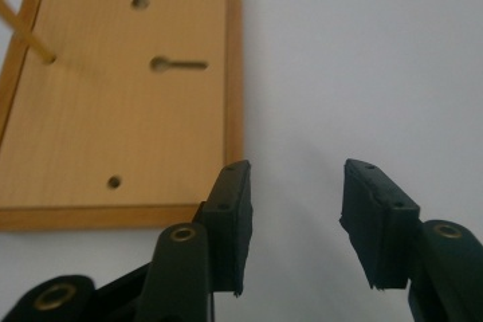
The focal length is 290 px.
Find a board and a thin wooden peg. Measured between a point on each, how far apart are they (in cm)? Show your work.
Board: pixel (117, 114), depth ≈ 15.3 cm
Thin wooden peg: pixel (26, 36), depth ≈ 14.0 cm
Offset across the image ≈ 5.2 cm
Depth offset = 15.3 − 14.0 = 1.3 cm
Distance = √(offset across the image² + depth offset²) = √(5.2² + 1.3²) = 5.4 cm
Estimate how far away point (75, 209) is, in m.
0.136
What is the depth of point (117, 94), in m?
0.156
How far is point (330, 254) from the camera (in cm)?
16.0
